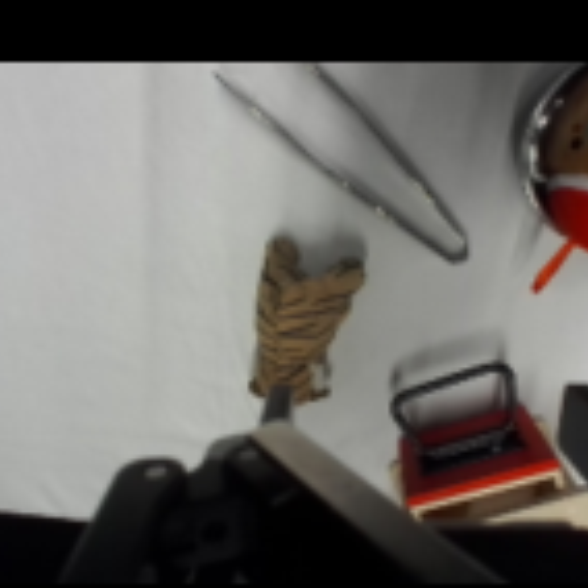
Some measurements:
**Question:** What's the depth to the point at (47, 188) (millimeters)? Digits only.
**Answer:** 441

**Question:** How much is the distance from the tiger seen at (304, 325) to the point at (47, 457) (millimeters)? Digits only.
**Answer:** 331

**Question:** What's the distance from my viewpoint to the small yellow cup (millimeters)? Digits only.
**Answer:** Not in frame

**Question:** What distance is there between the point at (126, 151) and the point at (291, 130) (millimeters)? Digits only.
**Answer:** 136

